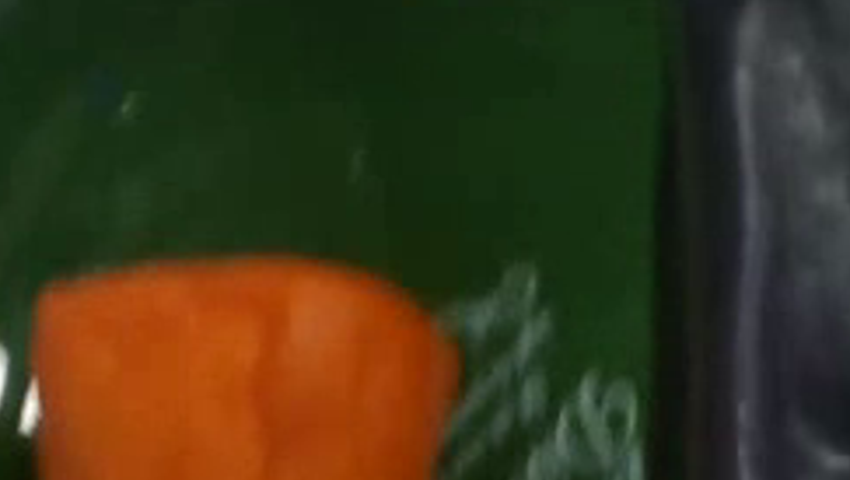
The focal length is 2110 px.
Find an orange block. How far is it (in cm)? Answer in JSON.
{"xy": [239, 464], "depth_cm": 27.7}
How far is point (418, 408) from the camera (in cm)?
29.5
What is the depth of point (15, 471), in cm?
32.3
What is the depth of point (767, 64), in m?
0.163
